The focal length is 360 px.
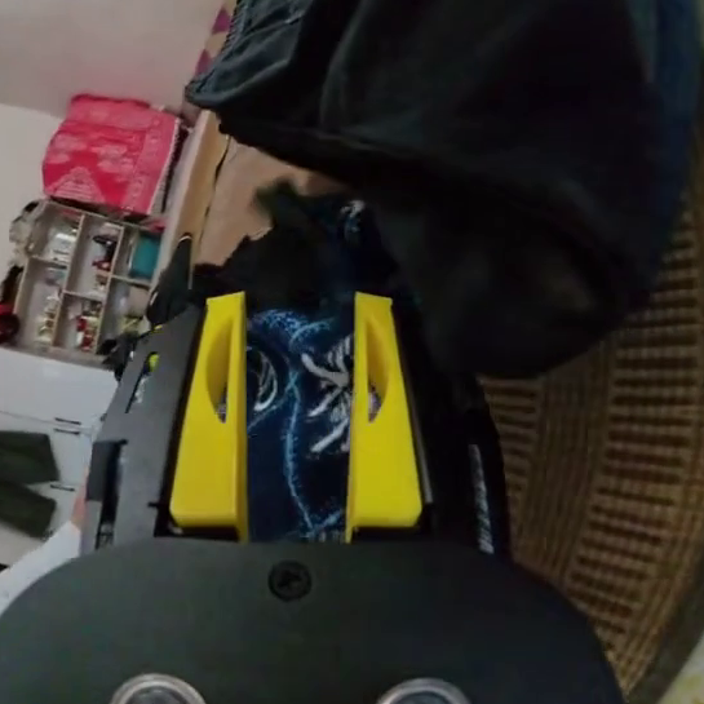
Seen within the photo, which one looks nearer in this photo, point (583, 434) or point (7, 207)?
point (583, 434)

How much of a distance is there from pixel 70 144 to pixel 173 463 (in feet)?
11.469

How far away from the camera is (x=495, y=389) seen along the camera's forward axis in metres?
0.183

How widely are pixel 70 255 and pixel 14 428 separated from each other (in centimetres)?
153.8

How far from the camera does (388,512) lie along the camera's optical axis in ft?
0.219

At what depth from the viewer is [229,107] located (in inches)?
9.71

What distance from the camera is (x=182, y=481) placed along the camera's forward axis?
65 mm

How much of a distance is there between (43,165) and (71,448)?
232.9cm

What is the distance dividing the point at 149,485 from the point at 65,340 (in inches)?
133.51

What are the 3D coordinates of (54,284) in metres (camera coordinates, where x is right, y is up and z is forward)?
(-2.535, 0.507, 2.416)

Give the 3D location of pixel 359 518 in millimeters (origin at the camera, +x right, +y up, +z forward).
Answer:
(2, -31, 66)

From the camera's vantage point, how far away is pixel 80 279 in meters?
2.543

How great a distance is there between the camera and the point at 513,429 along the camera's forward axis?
0.171 meters

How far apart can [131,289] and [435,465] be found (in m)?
3.350

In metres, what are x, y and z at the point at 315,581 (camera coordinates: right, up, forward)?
(-0.004, -0.034, 0.049)

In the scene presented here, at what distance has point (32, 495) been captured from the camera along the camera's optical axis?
1.975m

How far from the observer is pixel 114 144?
7.422 feet

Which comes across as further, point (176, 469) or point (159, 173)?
point (159, 173)

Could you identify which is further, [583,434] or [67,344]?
[67,344]

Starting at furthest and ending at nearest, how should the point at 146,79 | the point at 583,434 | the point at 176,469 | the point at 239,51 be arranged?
the point at 146,79
the point at 239,51
the point at 583,434
the point at 176,469

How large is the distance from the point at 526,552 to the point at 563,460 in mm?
47

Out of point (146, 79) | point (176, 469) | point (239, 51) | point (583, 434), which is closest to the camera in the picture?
point (176, 469)

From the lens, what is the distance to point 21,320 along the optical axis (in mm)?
2197
